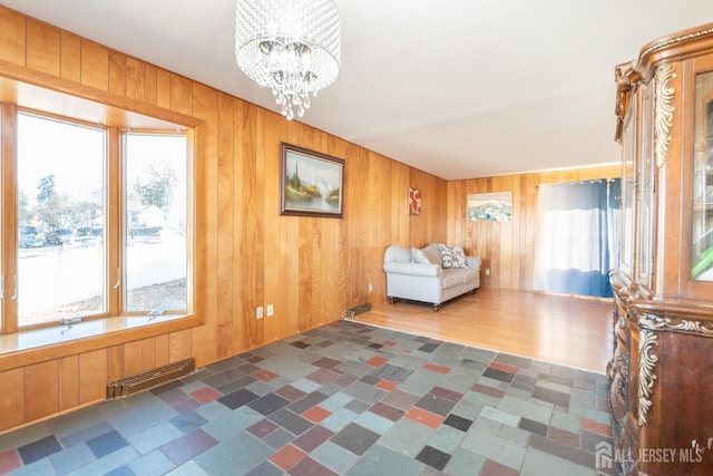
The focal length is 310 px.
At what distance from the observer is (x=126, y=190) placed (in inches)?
93.0

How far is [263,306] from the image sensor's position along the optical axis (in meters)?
2.94

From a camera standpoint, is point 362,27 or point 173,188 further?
point 173,188

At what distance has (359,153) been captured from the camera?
4.22 meters

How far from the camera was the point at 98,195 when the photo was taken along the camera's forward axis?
2256 millimetres

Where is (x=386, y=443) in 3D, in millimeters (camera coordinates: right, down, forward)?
(154, 1069, 1594)

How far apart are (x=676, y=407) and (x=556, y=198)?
199 inches

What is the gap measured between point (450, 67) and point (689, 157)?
1.48 metres

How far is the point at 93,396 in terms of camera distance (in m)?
1.94

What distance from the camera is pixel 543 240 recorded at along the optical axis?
563 cm

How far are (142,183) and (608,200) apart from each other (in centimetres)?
630

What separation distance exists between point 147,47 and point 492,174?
5675mm

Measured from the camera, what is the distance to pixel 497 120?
3.13 metres

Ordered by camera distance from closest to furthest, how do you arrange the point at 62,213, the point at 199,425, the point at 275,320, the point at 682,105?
the point at 682,105 < the point at 199,425 < the point at 62,213 < the point at 275,320

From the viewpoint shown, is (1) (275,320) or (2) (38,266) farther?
(1) (275,320)

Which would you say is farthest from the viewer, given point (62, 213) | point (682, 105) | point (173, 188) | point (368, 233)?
point (368, 233)

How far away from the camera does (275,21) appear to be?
131 cm

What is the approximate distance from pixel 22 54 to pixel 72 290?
1469mm

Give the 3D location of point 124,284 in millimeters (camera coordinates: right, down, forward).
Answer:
(-1804, 363, 2373)

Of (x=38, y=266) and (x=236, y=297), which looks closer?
(x=38, y=266)

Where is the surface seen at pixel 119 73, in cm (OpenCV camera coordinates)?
(-156, -109, 202)

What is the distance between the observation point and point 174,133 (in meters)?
2.49

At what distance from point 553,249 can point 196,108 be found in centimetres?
581
